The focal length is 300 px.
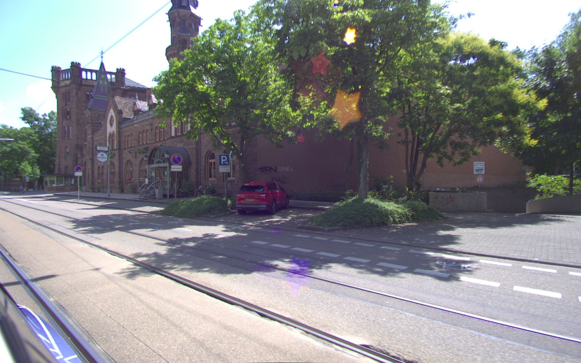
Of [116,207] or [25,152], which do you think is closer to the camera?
[116,207]

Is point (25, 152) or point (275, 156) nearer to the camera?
point (275, 156)

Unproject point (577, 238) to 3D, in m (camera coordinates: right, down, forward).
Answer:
(7.42, 1.43, 7.67)

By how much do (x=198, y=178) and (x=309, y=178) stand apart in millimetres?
9409

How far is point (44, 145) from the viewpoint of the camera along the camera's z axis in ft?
261

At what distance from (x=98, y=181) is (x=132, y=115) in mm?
11653

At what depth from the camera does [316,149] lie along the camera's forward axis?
24.0 metres

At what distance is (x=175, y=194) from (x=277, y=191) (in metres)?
12.0

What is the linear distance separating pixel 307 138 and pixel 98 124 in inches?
1422

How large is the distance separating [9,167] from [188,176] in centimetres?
7896

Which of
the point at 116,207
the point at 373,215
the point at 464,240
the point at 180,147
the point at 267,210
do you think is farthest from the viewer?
the point at 180,147

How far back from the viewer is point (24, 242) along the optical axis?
7959 millimetres

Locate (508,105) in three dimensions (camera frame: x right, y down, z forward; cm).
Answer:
(1102, -360, 1494)

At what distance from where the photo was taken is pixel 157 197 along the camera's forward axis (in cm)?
2414

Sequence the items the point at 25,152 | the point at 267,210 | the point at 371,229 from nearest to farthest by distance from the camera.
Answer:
the point at 371,229
the point at 267,210
the point at 25,152

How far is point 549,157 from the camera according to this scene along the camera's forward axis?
57.5ft

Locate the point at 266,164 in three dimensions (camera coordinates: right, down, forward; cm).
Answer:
(-143, -114, 2244)

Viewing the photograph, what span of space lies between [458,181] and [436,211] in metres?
21.2

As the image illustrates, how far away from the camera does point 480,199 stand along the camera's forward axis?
1449 centimetres

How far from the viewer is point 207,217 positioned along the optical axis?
45.2 feet

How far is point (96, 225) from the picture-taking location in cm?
1165

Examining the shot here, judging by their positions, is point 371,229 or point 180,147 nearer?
point 371,229

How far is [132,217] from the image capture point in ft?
48.2
